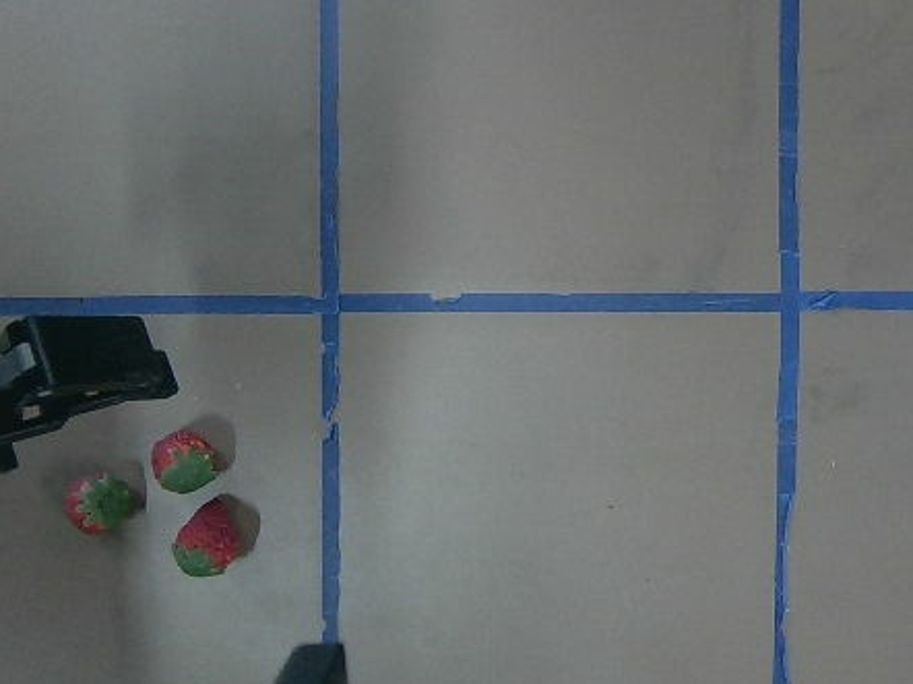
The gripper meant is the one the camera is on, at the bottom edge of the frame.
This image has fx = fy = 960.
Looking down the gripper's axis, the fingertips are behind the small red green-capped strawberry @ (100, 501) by 13.0 in.
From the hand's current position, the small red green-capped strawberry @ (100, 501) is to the left.
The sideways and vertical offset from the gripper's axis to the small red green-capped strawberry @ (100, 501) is 10.1 in to the left and 2.9 in down.
